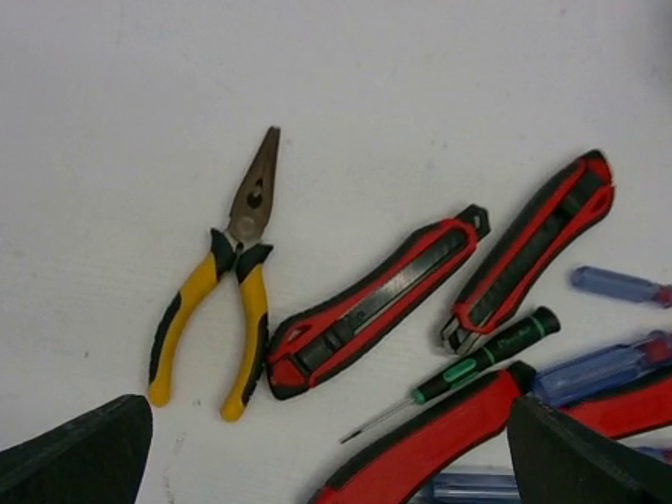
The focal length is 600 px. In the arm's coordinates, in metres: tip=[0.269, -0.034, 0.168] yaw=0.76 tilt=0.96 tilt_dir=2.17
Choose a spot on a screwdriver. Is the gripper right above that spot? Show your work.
Screwdriver: pixel (541, 323)
Spot straight below the gripper: (268, 391)
Error right in the image: about 0.158 m
Error up in the image: about 0.039 m
Image right, in the arm's axes = (cos(yaw), sin(yaw)) = (cos(0.76), sin(0.76)) = (0.725, 0.689)
Image up, in the arm's axes = (-sin(yaw), cos(yaw)) = (-0.689, 0.725)
Move = error right * image right + error up * image up = 0.158 * (0.725, 0.689) + 0.039 * (-0.689, 0.725) = (0.088, 0.137) m
Goal = tip + move = (0.269, -0.034) + (0.088, 0.137) = (0.357, 0.103) m
Length of the move = sqrt(0.088^2 + 0.137^2) = 0.163 m
Lined up (within 0.02 m)? 0.163 >= 0.02, so no
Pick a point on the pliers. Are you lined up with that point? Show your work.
Pliers: pixel (235, 249)
Spot straight below the gripper: (268, 391)
Error right in the image: about -0.018 m
Error up in the image: about 0.075 m
Image right, in the arm's axes = (cos(yaw), sin(yaw)) = (cos(0.76), sin(0.76)) = (0.725, 0.689)
Image up, in the arm's axes = (-sin(yaw), cos(yaw)) = (-0.689, 0.725)
Move = error right * image right + error up * image up = -0.018 * (0.725, 0.689) + 0.075 * (-0.689, 0.725) = (-0.065, 0.042) m
Goal = tip + move = (0.269, -0.034) + (-0.065, 0.042) = (0.204, 0.008) m
Length of the move = sqrt((-0.065)^2 + 0.042^2) = 0.077 m
Lined up (within 0.02 m)? 0.077 >= 0.02, so no
